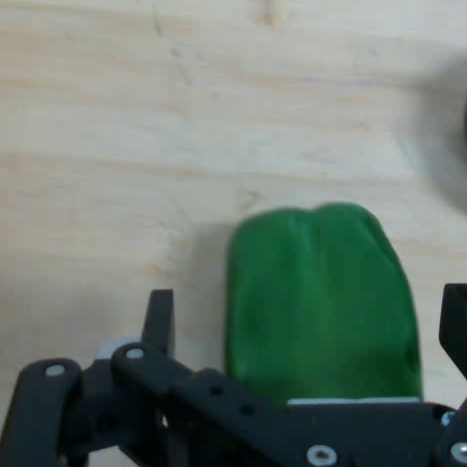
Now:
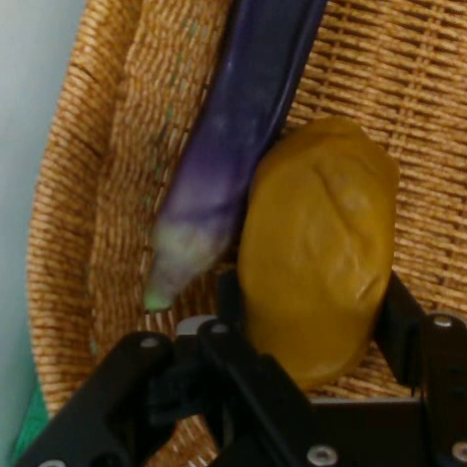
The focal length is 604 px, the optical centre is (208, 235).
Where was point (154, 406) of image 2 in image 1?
moved
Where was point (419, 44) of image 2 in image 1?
out of view
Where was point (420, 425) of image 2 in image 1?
on the gripper
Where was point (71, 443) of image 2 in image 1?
on the gripper
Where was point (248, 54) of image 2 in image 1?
out of view
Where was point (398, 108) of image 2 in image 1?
out of view
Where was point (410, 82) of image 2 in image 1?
out of view
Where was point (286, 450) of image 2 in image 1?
on the gripper
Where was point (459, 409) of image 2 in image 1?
on the gripper
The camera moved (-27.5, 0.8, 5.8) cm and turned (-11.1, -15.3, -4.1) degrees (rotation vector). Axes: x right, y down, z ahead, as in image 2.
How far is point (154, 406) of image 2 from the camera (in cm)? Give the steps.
In image 1: it moved, so can't triangulate
Estimated depth ≈ 13.8 cm
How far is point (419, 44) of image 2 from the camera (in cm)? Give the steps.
In image 1: out of view, so can't triangulate
Estimated depth ≈ 22.8 cm
